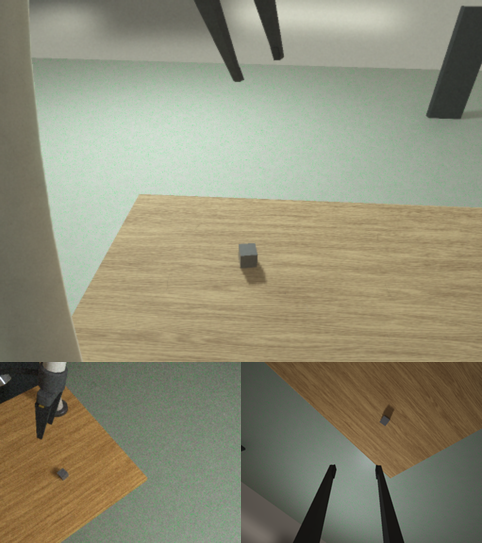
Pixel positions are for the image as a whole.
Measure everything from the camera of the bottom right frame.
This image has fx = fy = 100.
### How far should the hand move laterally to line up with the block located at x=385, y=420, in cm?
right 9.9 cm

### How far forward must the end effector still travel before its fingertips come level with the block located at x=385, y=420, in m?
0.278 m

